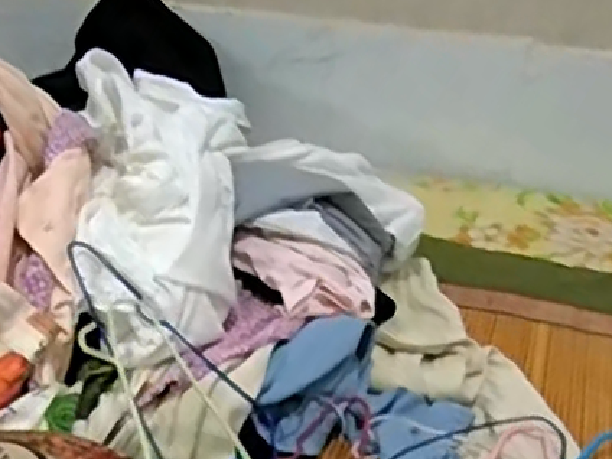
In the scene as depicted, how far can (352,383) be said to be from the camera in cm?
78.0

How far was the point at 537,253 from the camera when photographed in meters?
1.158

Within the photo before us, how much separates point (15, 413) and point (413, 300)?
18.86 inches

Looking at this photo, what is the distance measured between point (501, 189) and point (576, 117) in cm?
15.8

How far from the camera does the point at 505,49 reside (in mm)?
1293

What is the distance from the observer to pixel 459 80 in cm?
133.7

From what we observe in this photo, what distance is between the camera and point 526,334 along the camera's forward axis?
936 mm

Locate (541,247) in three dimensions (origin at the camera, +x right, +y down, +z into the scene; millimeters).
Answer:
(330, 25, 1169)

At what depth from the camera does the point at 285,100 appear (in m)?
1.448

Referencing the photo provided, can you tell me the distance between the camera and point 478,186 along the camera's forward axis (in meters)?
1.351

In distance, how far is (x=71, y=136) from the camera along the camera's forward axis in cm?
84.3

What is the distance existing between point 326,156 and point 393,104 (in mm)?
442

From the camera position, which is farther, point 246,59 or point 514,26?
point 246,59

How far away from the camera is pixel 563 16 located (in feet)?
4.076

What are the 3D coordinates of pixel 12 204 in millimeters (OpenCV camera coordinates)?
(-267, -23, 751)

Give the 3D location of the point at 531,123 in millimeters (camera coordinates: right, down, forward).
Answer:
(354, -166, 1310)

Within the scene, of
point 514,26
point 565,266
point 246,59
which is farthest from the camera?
point 246,59

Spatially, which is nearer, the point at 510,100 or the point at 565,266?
the point at 565,266

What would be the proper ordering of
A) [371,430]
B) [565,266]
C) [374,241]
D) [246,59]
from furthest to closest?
[246,59] > [565,266] > [374,241] > [371,430]

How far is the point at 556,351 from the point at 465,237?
30.5 cm

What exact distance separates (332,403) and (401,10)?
0.769 meters

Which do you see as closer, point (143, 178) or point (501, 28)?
point (143, 178)

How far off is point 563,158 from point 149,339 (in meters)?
0.839
